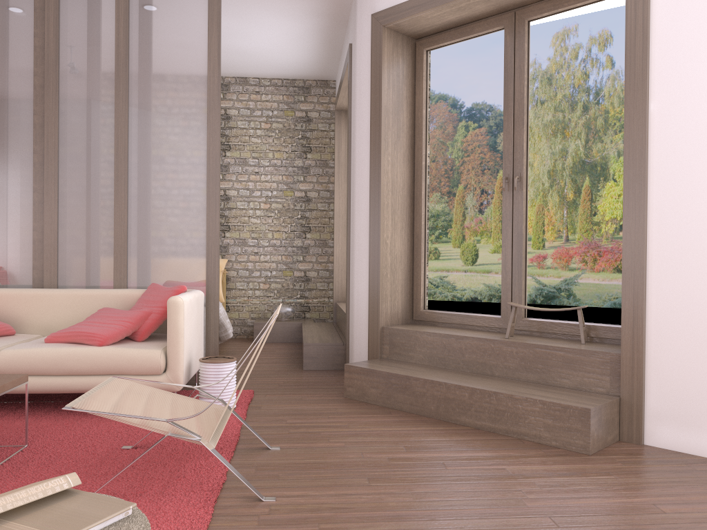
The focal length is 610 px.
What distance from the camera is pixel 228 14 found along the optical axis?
5.66 meters

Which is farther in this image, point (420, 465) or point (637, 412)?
point (637, 412)

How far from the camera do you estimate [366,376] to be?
423 centimetres

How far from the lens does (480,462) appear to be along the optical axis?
2999 millimetres

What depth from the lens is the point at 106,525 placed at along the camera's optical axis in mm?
1486

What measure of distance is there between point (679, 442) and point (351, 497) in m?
1.84

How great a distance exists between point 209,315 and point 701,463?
3.40m

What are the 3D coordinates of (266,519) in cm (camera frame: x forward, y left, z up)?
(232, 33, -97)

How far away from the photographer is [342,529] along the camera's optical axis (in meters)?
2.24

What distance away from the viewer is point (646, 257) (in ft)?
10.9

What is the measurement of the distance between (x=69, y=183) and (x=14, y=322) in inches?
44.1

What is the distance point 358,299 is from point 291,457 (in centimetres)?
196

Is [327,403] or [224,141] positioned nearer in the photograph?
[327,403]

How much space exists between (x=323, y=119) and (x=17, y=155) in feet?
12.5

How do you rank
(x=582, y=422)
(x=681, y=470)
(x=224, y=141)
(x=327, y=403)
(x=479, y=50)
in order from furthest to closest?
(x=224, y=141) > (x=479, y=50) > (x=327, y=403) > (x=582, y=422) > (x=681, y=470)

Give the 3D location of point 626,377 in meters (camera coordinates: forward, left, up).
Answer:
(3.36, -1.50, -0.62)

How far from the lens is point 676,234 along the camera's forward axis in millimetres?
3209

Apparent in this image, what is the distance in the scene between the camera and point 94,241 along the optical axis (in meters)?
4.76

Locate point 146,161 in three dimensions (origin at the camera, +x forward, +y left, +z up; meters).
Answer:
(4.74, 1.61, 0.80)

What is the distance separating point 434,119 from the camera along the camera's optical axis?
4776 millimetres

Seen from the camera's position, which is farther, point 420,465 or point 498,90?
point 498,90

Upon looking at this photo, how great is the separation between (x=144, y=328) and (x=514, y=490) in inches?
100

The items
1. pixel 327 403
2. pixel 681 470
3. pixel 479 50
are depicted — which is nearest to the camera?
pixel 681 470
